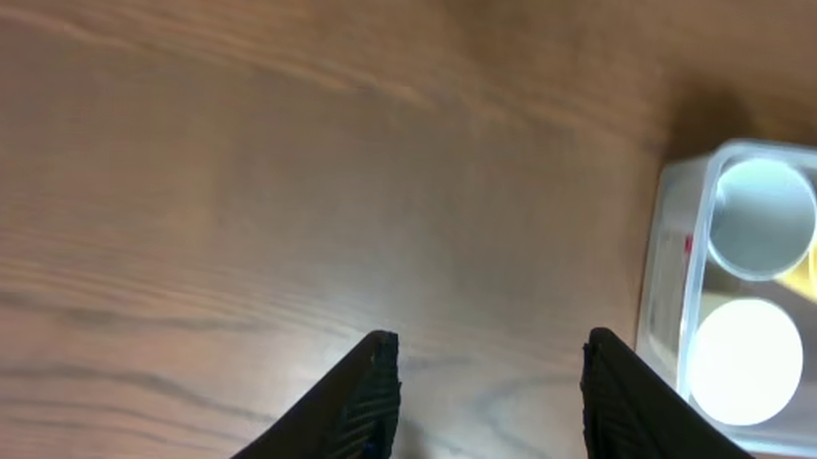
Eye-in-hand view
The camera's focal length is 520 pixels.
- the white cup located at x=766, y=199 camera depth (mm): 354
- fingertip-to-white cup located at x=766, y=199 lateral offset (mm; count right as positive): 196
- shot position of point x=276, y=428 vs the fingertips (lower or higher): lower
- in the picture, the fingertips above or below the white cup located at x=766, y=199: below
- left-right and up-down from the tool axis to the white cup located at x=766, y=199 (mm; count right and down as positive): [196, 101]
